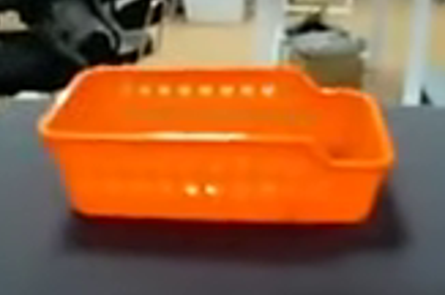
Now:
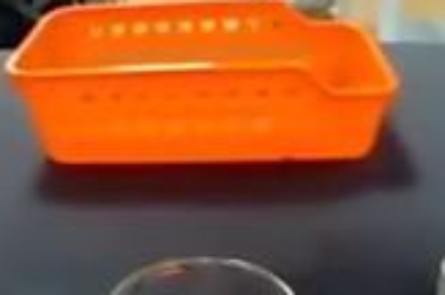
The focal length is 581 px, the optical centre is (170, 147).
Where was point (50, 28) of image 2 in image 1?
[81, 90]
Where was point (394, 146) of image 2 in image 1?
[390, 211]
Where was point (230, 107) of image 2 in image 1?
[240, 173]
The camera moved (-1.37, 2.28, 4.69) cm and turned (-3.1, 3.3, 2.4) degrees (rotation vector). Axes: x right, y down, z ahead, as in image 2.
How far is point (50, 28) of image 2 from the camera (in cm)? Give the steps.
Match in image 1: (81, 90)
Lens distortion: small
Without the rotation = (81, 90) rotated by (3.1, -3.3, -2.4) degrees = (43, 62)
Parallax in y = 62 - 28 = 34 px
Pixels from centre = 62 - 147 = -85 px
Depth = (focal length · move down - pixels from centre · move ahead) / parallax = (581 · 2.28 - (-85) · 4.69) / 34 = (1324.68 - (-398.65)) / 34 = 1723.33 / 34 = 50.7 cm
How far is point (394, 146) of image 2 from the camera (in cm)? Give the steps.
Match in image 1: (390, 211)
Lens distortion: too large to triangulate
Depth ≈ 45.6 cm
